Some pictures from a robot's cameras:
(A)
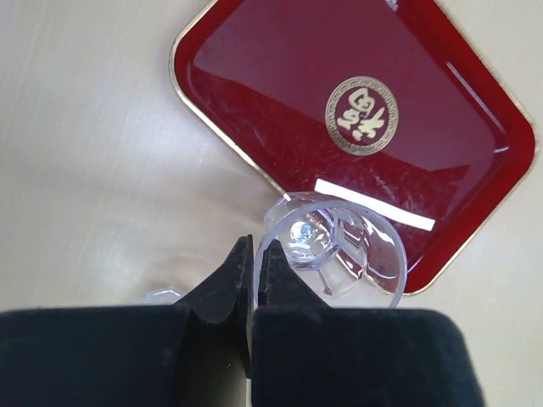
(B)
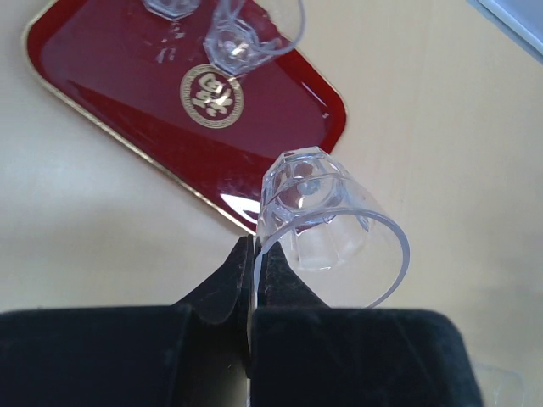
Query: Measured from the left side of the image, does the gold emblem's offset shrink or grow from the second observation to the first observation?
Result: Grow.
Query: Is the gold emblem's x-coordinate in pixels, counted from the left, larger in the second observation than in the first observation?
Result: No.
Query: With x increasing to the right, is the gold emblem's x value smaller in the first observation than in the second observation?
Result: No.
